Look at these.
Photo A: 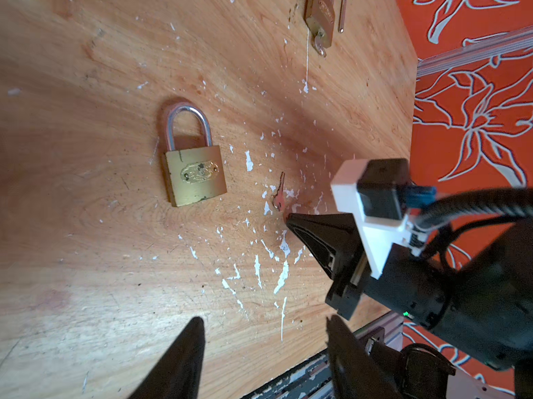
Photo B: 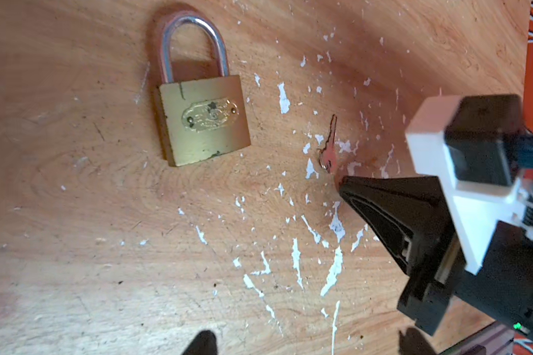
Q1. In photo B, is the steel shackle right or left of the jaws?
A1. left

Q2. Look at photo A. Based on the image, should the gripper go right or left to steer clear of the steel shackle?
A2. right

